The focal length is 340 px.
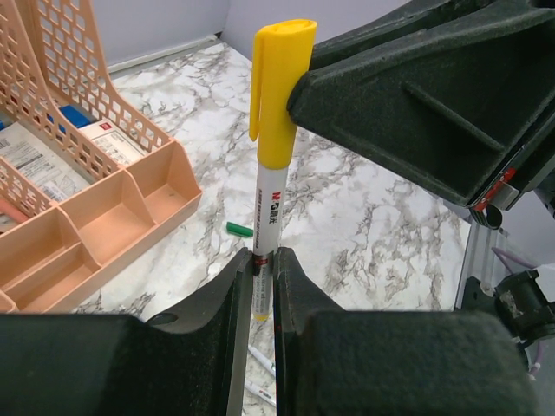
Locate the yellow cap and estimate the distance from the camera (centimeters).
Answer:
[278,87], 8.6 centimeters

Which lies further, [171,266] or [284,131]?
[171,266]

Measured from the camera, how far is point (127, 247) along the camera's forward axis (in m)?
0.378

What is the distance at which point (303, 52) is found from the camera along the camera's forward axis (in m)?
0.082

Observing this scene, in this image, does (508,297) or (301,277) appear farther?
(508,297)

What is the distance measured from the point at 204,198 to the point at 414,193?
459mm

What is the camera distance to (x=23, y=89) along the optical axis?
0.397 metres

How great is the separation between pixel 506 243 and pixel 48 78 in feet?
3.041

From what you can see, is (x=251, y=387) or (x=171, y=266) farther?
(x=171, y=266)

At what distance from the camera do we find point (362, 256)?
0.564m

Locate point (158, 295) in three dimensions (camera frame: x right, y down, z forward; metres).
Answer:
(-0.145, 0.098, 0.401)

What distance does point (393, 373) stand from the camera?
0.100 feet

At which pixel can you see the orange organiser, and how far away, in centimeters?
[113, 217], 40.7 centimeters

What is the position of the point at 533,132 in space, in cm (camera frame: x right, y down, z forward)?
(8.6, -2.7, 11.4)

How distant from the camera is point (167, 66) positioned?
2.180 feet

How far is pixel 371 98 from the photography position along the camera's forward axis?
0.297 feet

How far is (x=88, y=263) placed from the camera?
1.196 ft

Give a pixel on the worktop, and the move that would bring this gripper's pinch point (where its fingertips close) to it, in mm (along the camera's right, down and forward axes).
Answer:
(372, 234), offset (170, 20, 456)

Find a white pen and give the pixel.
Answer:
(268, 208)

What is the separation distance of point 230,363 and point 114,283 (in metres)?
0.362

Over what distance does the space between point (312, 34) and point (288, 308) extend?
0.066m
